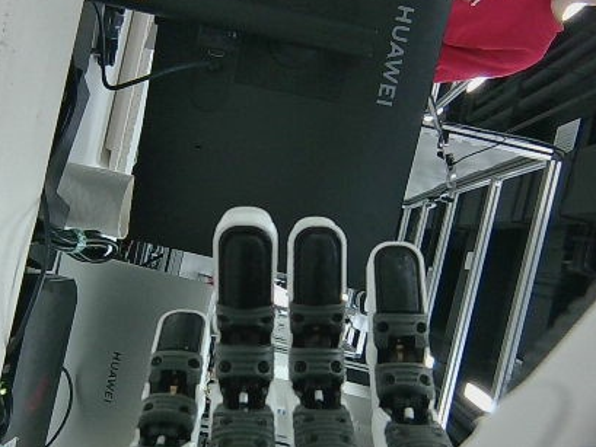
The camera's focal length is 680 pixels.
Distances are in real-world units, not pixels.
pixel (101, 303) ↔ pixel (99, 175) distance: 17.7 centimeters
pixel (222, 123) distance to camera: 77.7 centimeters
dist pixel (257, 181) to pixel (222, 45): 15.5 centimeters
pixel (99, 175) vs pixel (219, 392) nearer: Pixel (219, 392)
pixel (222, 45) range from camera: 76.4 centimeters
distant one of pixel (340, 331), pixel (257, 181): Pixel (257, 181)
pixel (101, 303) distance to camera: 89.0 centimeters
pixel (222, 123) distance from pixel (340, 331): 60.2 centimeters
